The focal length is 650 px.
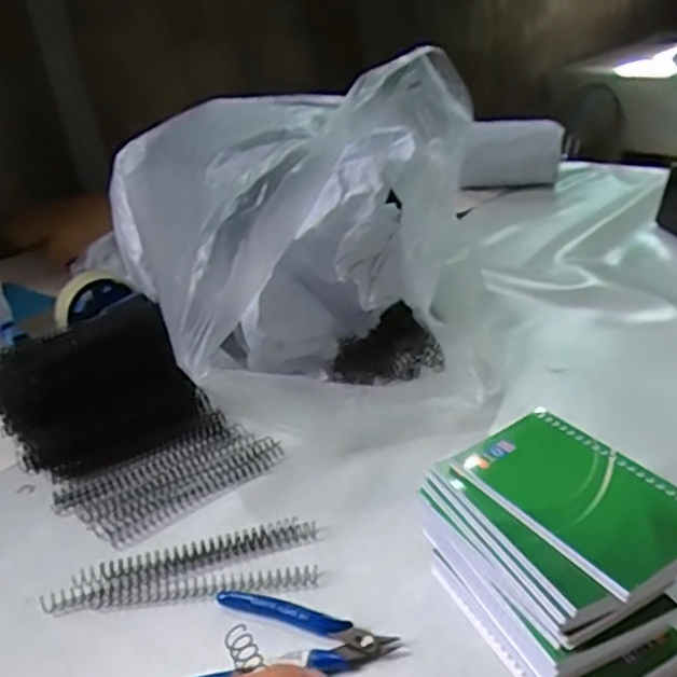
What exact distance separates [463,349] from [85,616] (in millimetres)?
389

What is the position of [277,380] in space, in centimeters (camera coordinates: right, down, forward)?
(-5.3, 3.6, 57.1)

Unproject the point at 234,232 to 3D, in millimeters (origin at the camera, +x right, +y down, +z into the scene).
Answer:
(-79, -81, 497)

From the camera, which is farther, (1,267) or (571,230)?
(1,267)

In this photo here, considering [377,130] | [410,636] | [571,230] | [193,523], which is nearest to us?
[410,636]

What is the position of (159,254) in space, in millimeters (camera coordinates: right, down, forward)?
(-184, -86, 667)

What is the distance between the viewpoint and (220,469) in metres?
0.549

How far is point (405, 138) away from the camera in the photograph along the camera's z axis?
62.0cm

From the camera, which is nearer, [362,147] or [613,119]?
[362,147]

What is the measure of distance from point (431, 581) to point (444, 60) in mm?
382

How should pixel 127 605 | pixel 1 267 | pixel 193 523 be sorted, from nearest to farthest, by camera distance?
pixel 127 605, pixel 193 523, pixel 1 267

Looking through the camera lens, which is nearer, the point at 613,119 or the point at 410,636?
the point at 410,636

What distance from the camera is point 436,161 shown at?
0.603 metres

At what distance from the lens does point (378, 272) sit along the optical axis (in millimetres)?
661

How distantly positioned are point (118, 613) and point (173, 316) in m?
0.215

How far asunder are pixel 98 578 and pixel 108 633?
41 millimetres

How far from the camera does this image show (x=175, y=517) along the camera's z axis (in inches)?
19.77

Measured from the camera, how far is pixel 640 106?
2.037 meters

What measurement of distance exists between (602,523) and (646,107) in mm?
2056

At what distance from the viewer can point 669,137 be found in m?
2.073

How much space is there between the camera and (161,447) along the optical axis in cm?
57.4

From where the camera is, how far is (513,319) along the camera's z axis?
27.01 inches

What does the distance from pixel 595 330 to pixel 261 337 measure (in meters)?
0.358
